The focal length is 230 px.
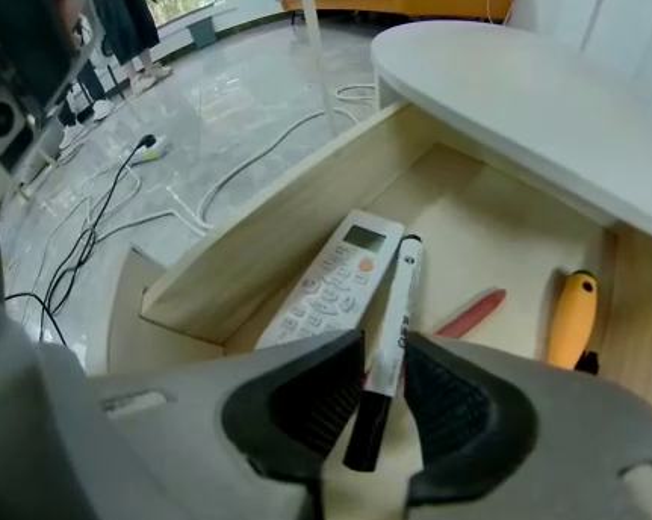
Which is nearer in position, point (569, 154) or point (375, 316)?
point (569, 154)

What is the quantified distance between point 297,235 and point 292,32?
1.918m

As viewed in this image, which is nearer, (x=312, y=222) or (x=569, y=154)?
(x=569, y=154)

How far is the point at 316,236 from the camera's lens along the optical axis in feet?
0.562

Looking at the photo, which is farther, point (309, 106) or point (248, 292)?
point (309, 106)

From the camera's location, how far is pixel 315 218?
15.7cm

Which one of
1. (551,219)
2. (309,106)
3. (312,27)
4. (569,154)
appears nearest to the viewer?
(569,154)

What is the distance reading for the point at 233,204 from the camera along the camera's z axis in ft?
1.238

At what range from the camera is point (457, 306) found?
142 mm

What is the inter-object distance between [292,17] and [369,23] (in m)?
0.971

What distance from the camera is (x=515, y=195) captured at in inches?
6.39

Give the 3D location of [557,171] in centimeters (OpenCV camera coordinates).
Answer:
(8.8, -3.1, 5.4)

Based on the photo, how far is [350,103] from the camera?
465 millimetres

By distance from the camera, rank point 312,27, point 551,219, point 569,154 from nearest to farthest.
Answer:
point 569,154
point 551,219
point 312,27

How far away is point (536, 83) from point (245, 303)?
0.261 m

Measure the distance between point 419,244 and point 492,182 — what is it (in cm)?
11.8

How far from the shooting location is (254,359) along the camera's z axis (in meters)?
0.083

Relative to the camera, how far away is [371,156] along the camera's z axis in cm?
15.4

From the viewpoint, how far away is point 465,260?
0.501 feet

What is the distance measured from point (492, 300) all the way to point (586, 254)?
0.116 m

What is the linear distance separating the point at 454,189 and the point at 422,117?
7.5cm

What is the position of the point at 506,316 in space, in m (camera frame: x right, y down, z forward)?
(0.121, 0.046, 0.128)

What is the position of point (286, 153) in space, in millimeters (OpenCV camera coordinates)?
(-82, -199, 411)
